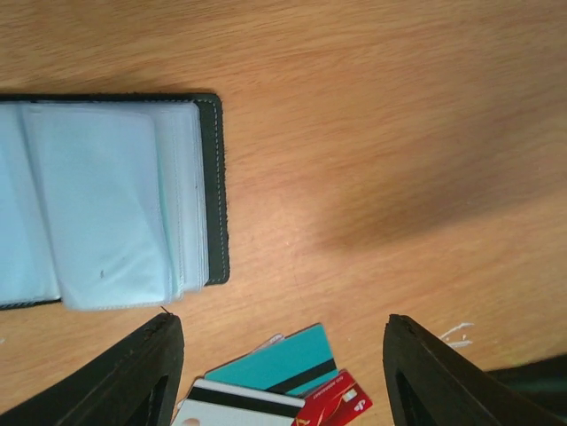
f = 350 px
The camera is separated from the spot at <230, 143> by 17.7 cm.
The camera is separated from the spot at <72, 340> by 19.4 cm.
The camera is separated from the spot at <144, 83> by 15.8 cm.
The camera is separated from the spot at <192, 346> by 21.7 cm.
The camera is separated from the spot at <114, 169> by 15.8 cm.
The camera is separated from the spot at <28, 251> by 16.3 cm.
